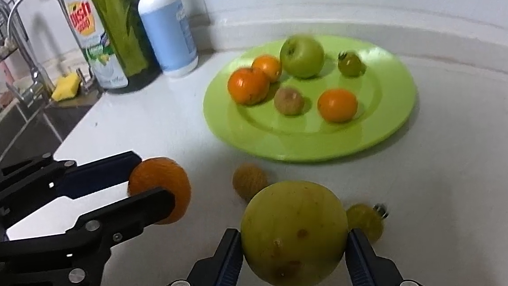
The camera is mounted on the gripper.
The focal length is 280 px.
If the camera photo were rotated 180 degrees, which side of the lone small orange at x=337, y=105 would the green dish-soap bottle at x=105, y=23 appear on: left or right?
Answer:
Right.
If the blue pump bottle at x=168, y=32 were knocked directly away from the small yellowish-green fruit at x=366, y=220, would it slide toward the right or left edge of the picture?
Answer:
Left.
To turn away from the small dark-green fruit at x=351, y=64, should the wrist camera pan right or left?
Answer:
Left.
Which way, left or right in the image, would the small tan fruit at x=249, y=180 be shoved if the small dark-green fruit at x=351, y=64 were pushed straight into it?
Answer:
Left.
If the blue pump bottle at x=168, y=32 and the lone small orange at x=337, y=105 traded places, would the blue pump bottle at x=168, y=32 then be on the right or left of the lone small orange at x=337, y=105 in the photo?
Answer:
Right.
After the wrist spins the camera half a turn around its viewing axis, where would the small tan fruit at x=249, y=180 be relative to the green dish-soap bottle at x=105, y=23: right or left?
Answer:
Left.
